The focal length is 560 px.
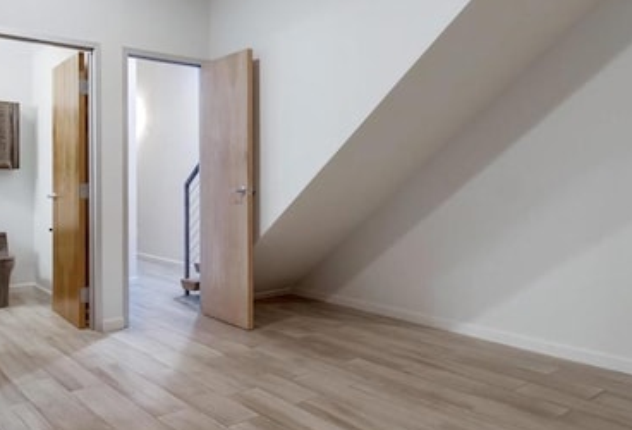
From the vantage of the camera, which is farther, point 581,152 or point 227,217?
point 227,217

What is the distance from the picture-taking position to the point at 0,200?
17.3ft

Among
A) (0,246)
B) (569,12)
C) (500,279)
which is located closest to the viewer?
(569,12)

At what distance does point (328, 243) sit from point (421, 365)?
5.20 feet

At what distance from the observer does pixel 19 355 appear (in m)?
3.43

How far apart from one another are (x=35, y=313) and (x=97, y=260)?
1.03 meters

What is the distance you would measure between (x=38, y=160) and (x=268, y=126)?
9.23 feet

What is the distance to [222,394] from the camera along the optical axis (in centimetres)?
290

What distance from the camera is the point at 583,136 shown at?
3437mm

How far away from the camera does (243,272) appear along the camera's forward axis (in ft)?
13.5

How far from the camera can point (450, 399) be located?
9.69ft

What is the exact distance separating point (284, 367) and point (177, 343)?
839mm

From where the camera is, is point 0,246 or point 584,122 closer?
point 584,122

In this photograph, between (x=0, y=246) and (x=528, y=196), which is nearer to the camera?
(x=528, y=196)

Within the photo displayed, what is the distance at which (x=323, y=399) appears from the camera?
2.90m

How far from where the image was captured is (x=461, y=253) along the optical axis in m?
4.08

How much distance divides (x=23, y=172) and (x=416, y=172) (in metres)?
3.91

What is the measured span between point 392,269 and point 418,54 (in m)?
1.93

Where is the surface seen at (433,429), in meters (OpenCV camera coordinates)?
(0.50, 0.93, 2.62)

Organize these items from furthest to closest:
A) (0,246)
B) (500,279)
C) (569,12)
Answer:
(0,246) → (500,279) → (569,12)

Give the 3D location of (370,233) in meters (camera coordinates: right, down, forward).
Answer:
(0.42, 0.13, 4.65)

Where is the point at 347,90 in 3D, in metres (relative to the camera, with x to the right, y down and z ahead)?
(0.19, -0.79, 3.49)

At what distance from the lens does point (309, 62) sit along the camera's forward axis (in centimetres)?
374
